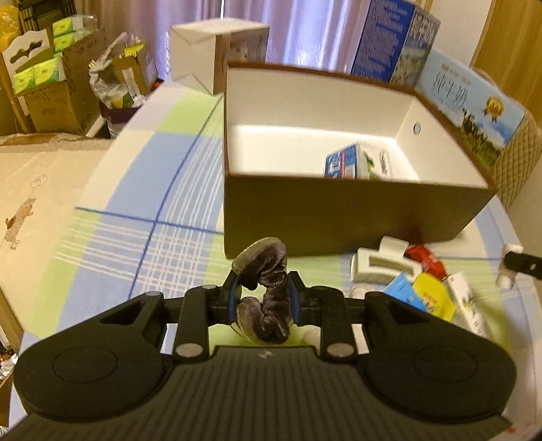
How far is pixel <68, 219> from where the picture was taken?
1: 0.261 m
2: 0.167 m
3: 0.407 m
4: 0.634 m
1
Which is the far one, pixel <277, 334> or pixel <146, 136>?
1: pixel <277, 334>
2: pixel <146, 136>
2
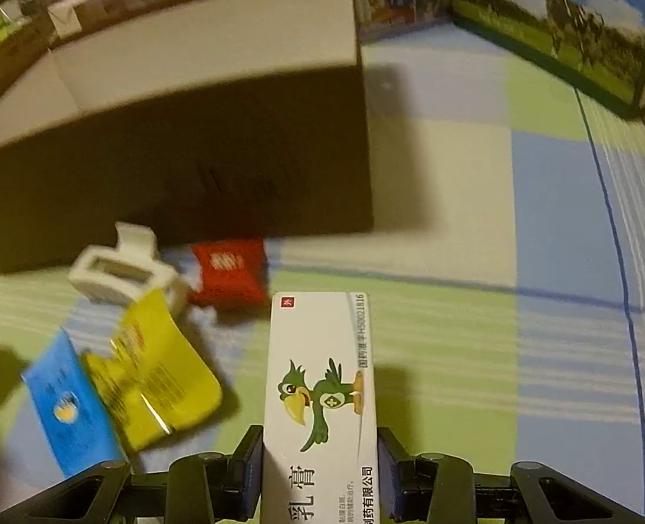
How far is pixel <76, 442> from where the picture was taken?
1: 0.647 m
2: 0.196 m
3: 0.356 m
2
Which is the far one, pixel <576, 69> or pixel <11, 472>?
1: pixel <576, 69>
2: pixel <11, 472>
1
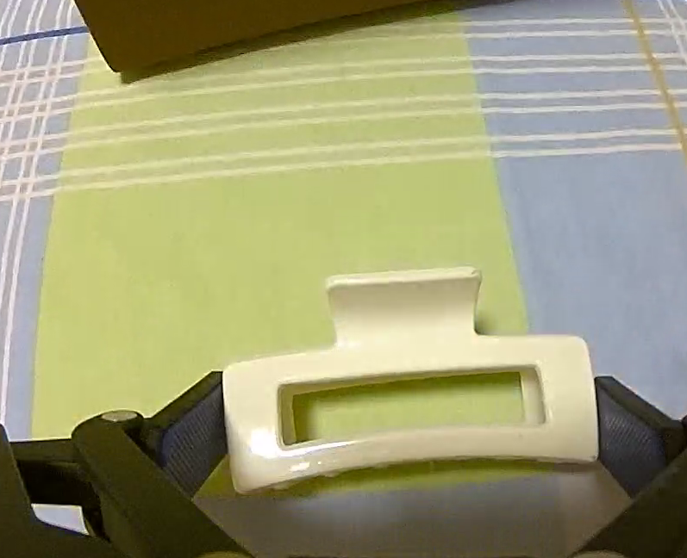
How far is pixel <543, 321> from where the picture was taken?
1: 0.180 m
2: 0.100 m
1
